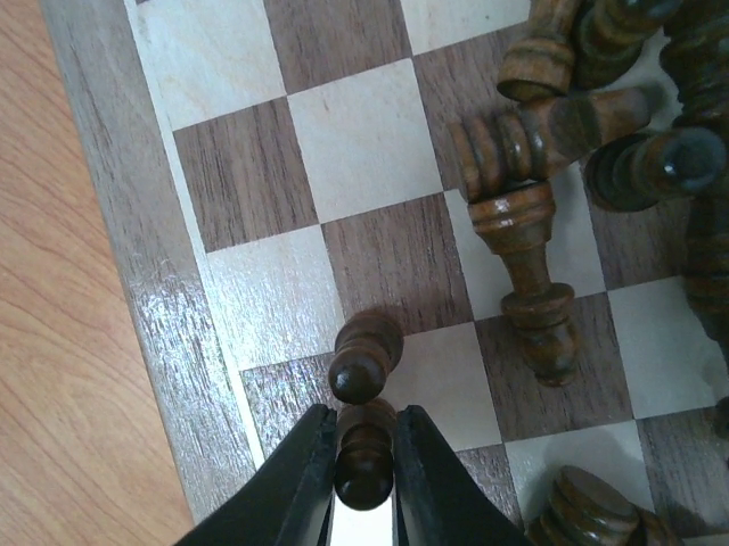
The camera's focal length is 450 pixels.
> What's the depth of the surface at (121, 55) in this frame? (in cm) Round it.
That's 11 cm.
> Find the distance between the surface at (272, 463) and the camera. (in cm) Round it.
The surface at (272, 463) sits about 6 cm away.
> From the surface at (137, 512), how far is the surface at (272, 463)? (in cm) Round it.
I get 12 cm.
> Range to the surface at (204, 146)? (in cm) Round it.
It's about 11 cm away.
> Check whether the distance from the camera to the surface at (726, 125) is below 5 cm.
No
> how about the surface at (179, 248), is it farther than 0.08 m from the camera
Yes
